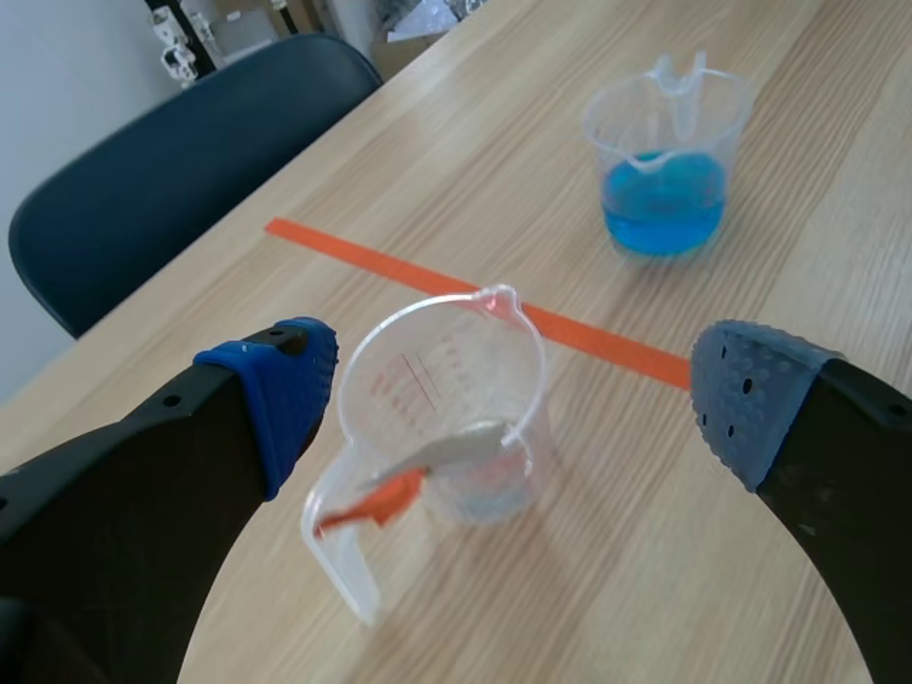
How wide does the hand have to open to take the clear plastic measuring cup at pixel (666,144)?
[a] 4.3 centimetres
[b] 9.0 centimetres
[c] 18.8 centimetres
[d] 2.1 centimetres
b

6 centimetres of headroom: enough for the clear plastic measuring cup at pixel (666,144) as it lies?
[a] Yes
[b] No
b

